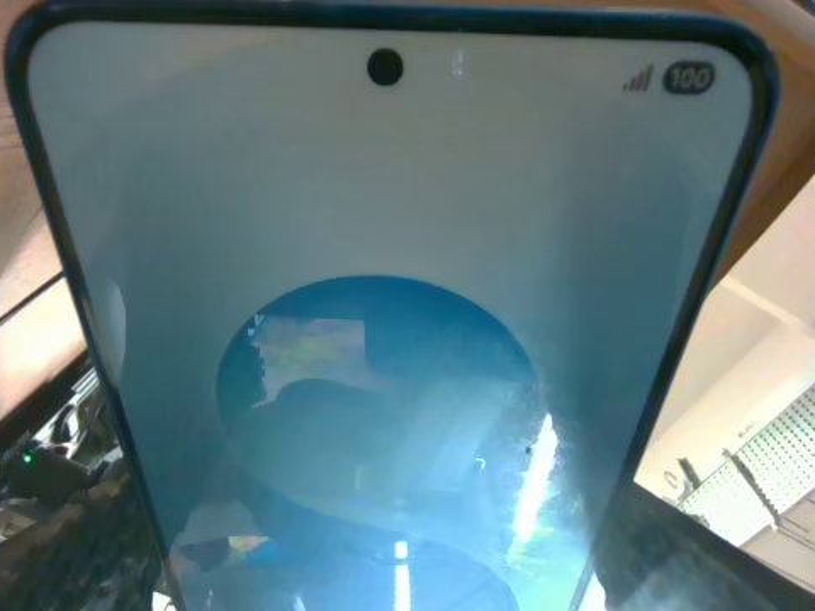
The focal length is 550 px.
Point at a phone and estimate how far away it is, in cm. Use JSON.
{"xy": [393, 201], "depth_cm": 6.0}
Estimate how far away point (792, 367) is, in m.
2.406
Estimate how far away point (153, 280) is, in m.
0.067
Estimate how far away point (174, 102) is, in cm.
5.7
